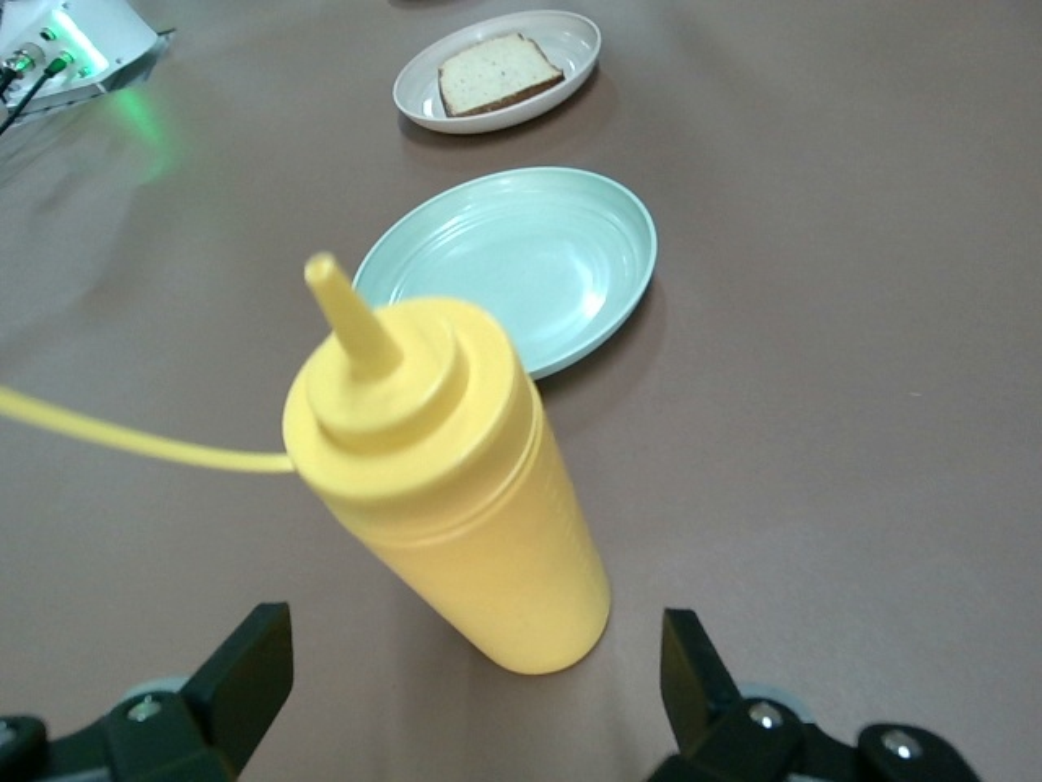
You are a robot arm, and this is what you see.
**The yellow bottle — how wide is it in reality?**
About 2.3 inches

**The beige plate and the yellow bottle: which of them is farther from the lens?**
The beige plate

